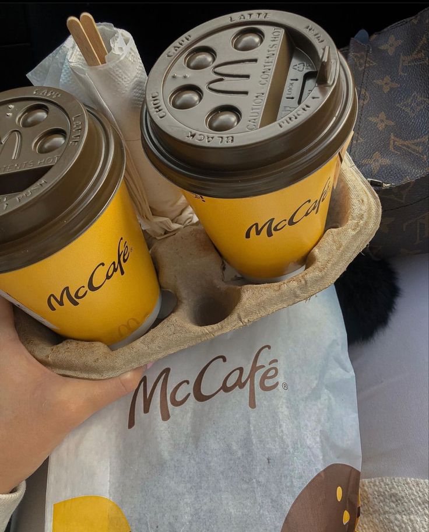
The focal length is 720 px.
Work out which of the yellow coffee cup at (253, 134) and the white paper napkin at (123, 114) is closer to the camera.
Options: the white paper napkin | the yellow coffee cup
the yellow coffee cup
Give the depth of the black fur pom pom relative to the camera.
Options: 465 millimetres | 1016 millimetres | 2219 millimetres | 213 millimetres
465 millimetres
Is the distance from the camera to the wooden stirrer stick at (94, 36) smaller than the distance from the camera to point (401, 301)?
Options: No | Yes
Yes
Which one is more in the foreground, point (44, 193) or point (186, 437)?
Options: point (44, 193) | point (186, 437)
point (44, 193)
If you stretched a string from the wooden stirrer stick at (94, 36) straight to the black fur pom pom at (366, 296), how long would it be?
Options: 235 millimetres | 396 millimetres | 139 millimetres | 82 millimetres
235 millimetres
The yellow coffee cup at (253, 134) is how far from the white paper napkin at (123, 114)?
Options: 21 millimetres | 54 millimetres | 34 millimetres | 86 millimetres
86 millimetres
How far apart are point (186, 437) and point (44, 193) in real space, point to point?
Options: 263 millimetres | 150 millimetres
150 millimetres
